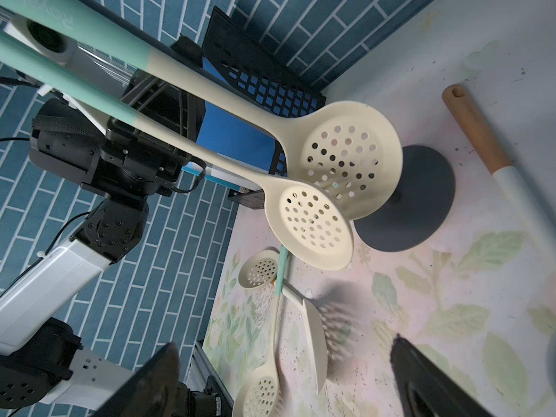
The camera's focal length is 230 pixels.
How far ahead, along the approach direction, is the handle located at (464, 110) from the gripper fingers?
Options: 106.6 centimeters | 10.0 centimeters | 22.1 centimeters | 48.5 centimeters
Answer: 22.1 centimeters
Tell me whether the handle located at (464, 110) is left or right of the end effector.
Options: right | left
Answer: right
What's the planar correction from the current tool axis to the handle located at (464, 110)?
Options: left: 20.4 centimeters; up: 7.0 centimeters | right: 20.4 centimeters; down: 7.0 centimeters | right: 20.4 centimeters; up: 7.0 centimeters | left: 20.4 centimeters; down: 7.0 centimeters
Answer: right: 20.4 centimeters; up: 7.0 centimeters
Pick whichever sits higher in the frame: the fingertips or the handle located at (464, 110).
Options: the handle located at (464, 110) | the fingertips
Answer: the handle located at (464, 110)
